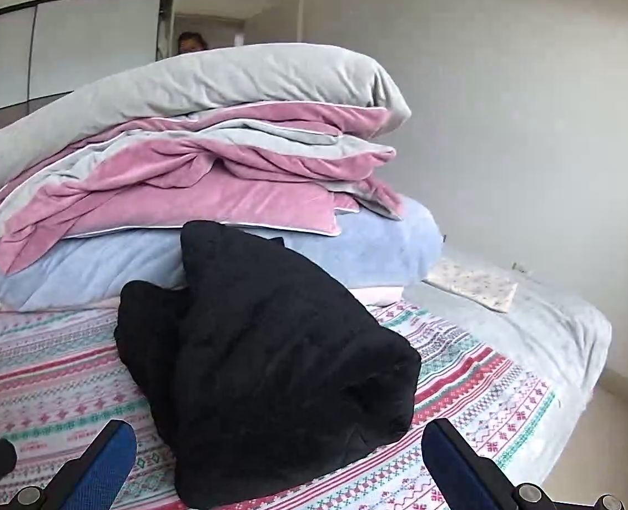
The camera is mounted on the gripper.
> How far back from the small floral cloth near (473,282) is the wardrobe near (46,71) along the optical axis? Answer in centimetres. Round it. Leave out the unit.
65
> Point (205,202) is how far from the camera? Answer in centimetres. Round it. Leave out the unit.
55
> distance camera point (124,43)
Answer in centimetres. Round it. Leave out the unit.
176
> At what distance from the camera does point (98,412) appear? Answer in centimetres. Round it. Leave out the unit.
33
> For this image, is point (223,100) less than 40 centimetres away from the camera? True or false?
False.
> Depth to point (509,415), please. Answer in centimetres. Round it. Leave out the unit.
39
